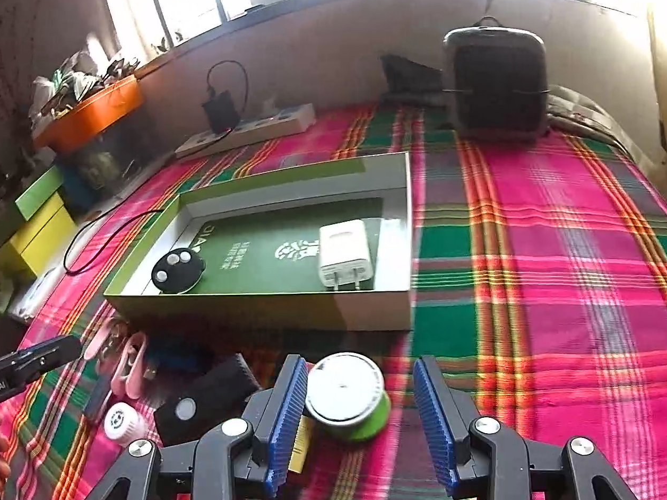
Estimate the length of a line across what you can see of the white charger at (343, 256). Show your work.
True span ≈ 3.1 cm
Endpoints: (319, 261), (369, 252)
Span in the image = √((369 - 319)² + (261 - 252)²) = 51 px
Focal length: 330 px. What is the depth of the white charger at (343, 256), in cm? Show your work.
Distance from the camera = focal length · true span / span in the image = 330 · 3.1 / 51 = 20.1 cm
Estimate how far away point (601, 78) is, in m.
0.34
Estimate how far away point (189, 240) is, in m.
0.29
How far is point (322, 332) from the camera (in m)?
0.19
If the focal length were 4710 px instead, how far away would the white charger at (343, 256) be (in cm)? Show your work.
Distance from the camera = focal length · true span / span in the image = 4710 · 3.1 / 51 = 286.3 cm
